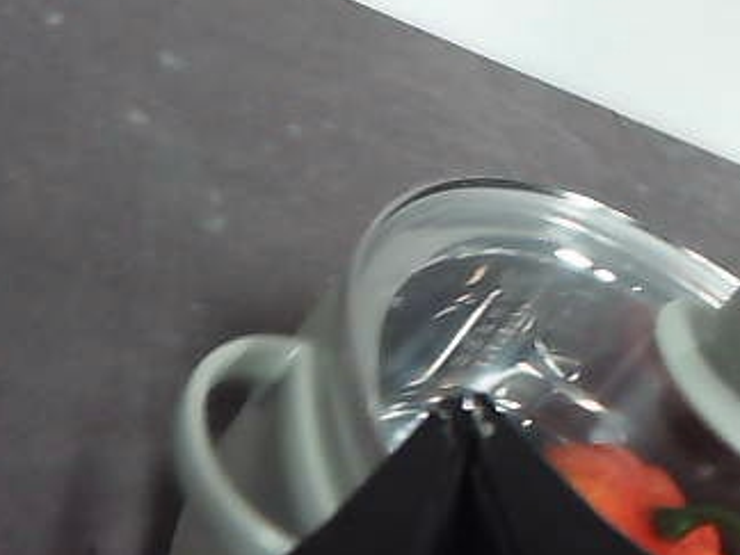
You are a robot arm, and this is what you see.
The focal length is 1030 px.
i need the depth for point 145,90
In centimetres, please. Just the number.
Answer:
56.7
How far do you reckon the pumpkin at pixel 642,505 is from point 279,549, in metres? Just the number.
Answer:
0.152
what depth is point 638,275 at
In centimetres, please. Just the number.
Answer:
38.6
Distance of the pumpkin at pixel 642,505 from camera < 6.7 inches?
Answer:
no
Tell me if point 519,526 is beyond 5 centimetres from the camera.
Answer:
yes
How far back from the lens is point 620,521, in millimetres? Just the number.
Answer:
329
